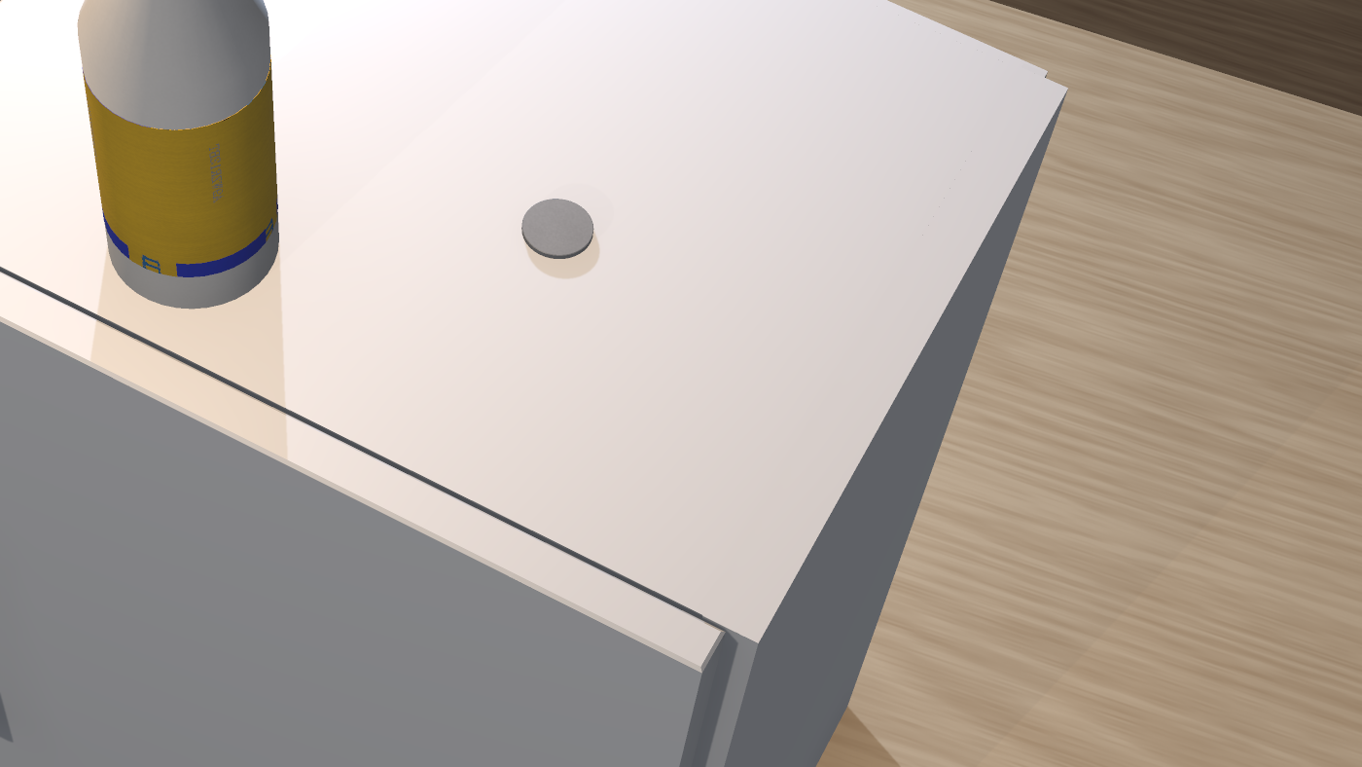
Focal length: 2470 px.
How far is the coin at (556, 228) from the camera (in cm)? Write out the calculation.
Actual size ≈ 2.1 cm
Edges: (521, 228), (592, 228)
Apparent size = 592 - 521 = 71 px
Depth = focal length * actual size / apparent size = 2470 * 2.1 / 71 = 73.1 cm
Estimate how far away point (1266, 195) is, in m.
1.325
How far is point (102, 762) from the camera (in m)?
0.913
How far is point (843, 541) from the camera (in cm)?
75.0
